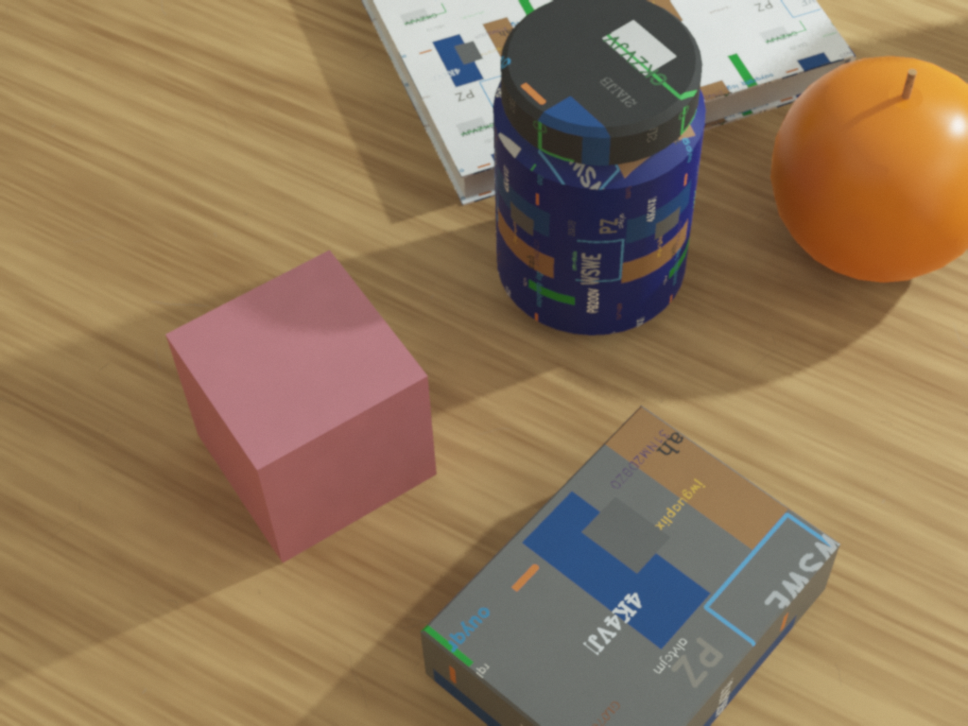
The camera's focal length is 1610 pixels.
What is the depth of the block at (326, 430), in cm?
46.6
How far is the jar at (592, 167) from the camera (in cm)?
45.8
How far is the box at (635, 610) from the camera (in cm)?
42.3
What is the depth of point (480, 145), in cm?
52.9
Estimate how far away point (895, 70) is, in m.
0.48
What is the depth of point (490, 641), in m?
0.41
